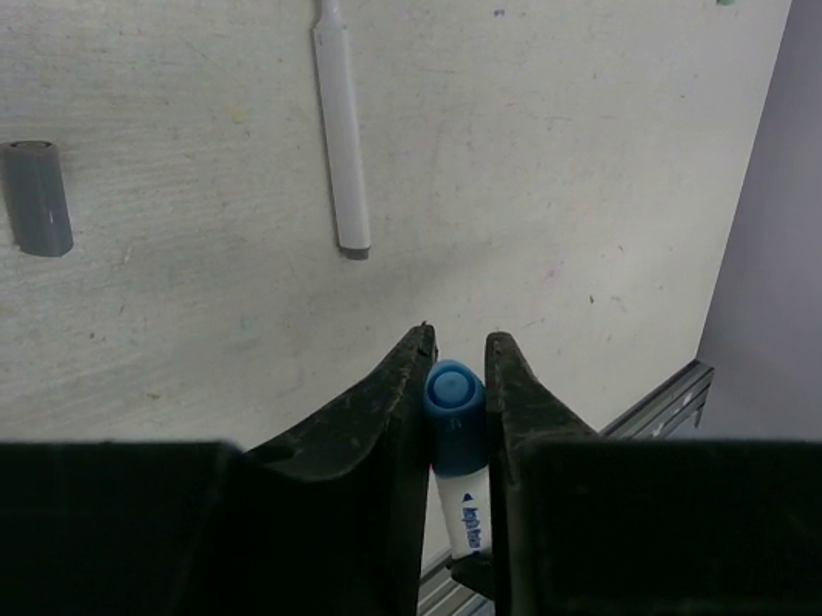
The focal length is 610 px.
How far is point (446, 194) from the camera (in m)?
0.296
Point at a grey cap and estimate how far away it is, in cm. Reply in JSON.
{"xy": [34, 197], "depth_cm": 16.3}
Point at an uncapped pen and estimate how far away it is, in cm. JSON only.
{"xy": [342, 130], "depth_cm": 23.0}
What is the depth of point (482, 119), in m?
0.298
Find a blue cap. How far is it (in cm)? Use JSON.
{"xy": [452, 396], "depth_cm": 12.4}
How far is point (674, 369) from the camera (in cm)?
66.6
